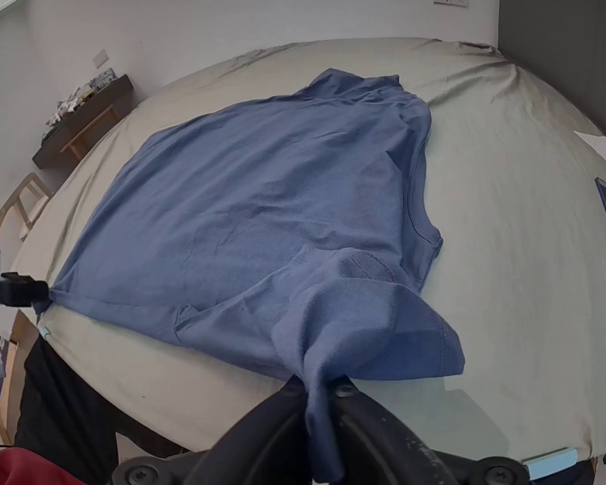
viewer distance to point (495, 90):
40.1 centimetres
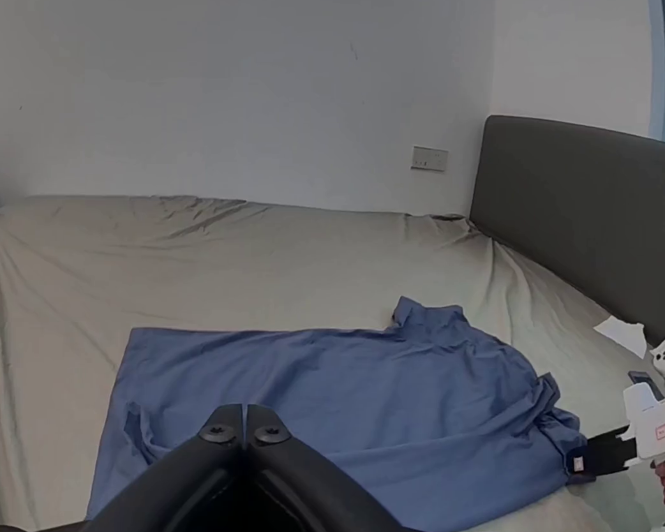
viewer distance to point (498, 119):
138.7 centimetres
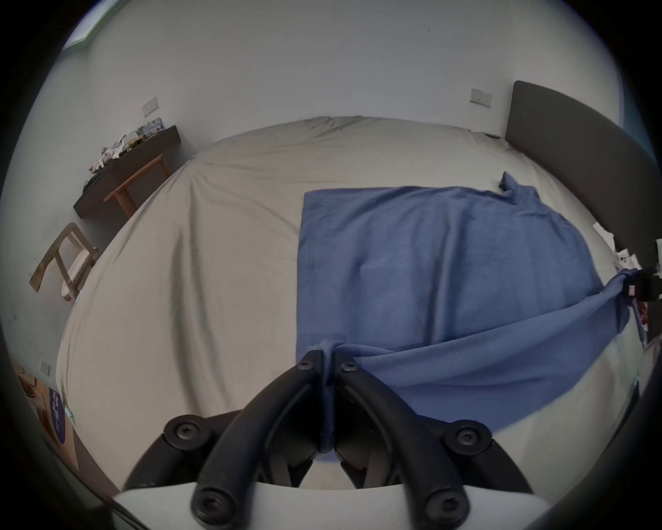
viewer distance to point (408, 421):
4.8 centimetres
